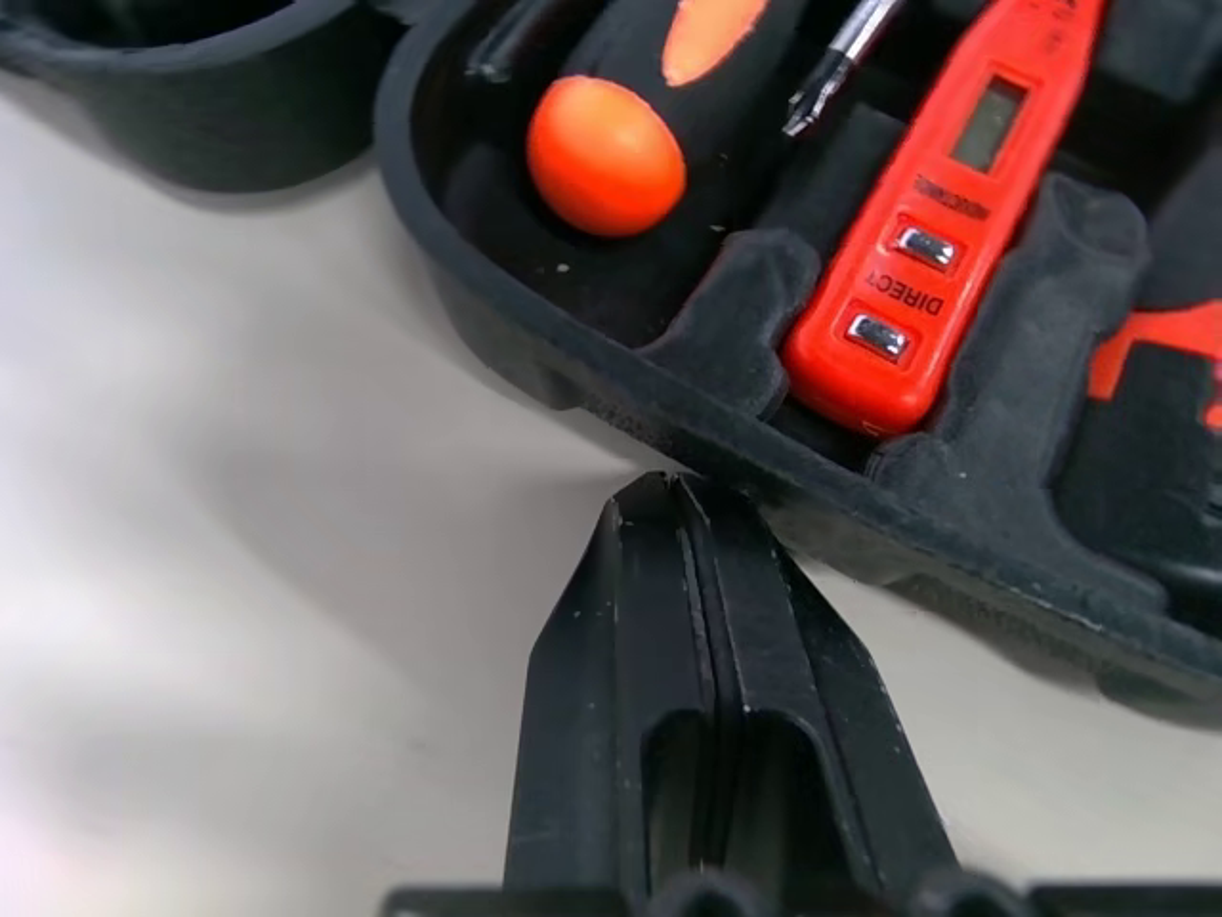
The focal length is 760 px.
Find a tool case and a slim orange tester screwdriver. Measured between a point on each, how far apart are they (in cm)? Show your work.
Tool case: at (982, 514), depth: about 8.9 cm
Slim orange tester screwdriver: at (871, 348), depth: about 9.7 cm
Difference in the image plane: about 2.3 cm
Depth difference = 9.7 - 8.9 = 0.8 cm
Total distance = sqrt(difference in the image plane^2 + depth difference^2) = sqrt(2.3^2 + 0.8^2) = 2.4 cm
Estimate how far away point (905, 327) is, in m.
0.098
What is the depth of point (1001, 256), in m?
0.104
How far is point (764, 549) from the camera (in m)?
0.074
